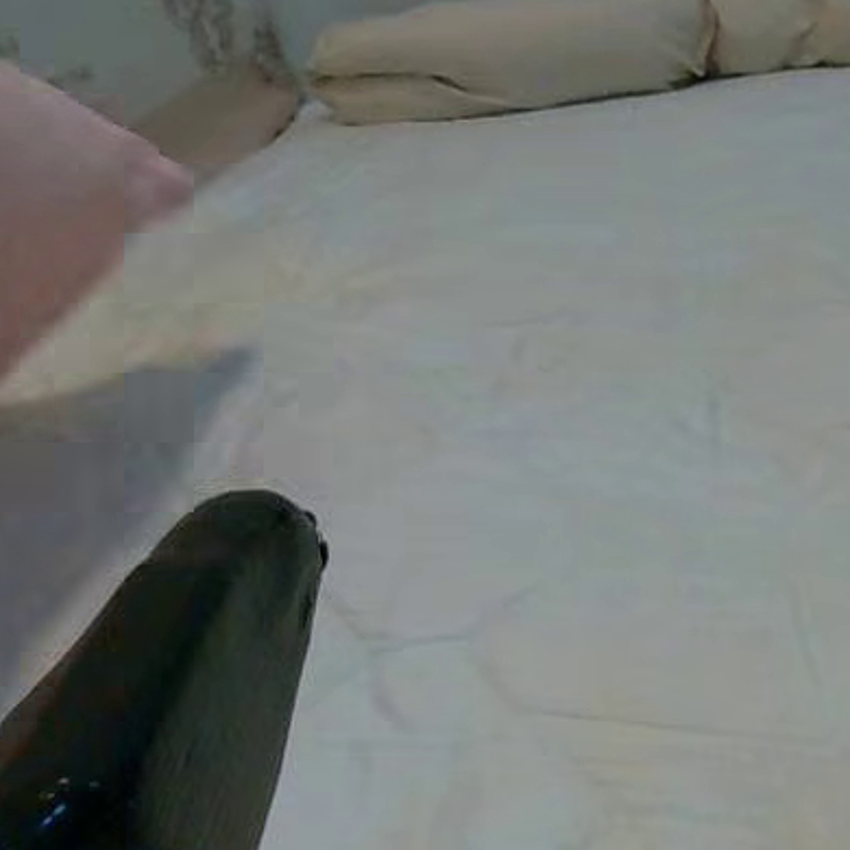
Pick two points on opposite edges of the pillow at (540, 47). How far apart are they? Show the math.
Actual size ≈ 49.8 cm
Edges: (314, 90), (706, 17)
Size in the image = √((706 − 314)² + (90 − 17)²) = 399 px
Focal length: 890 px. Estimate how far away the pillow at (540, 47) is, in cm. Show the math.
Depth = focal length × actual size / size in the image = 890 × 49.8 / 399 = 111.1 cm
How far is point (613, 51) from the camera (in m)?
1.017
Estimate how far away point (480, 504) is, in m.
0.392
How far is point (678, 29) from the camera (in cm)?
101.9
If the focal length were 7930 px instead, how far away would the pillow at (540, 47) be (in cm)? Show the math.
Depth = focal length × actual size / size in the image = 7930 × 49.8 / 399 = 989.8 cm
